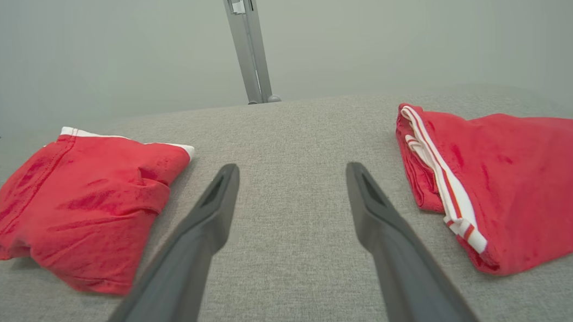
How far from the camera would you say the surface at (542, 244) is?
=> approximately 7.1 inches
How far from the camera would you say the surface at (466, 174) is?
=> approximately 9.1 inches
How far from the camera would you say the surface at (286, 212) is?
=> approximately 9.3 inches
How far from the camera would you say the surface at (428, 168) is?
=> approximately 9.4 inches
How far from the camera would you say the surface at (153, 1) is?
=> approximately 23.7 inches
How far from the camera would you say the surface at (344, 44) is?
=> approximately 25.3 inches
